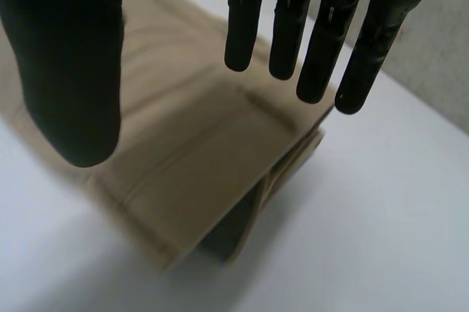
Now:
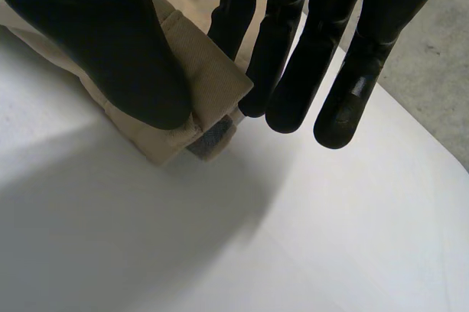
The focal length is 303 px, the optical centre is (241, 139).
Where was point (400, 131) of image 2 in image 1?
out of view
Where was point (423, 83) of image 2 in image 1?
out of view
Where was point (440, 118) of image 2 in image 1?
out of view
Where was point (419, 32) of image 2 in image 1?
out of view
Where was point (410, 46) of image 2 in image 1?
out of view
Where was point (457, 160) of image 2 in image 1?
out of view
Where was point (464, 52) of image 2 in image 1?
out of view
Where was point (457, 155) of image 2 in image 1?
out of view
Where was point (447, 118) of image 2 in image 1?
out of view
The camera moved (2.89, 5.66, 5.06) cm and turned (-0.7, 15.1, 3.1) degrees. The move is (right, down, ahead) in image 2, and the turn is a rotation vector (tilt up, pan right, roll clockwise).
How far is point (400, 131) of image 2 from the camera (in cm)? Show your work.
In image 1: out of view, so can't triangulate
Depth: about 49.2 cm
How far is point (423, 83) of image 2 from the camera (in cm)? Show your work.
In image 1: out of view, so can't triangulate
Depth: about 58.0 cm
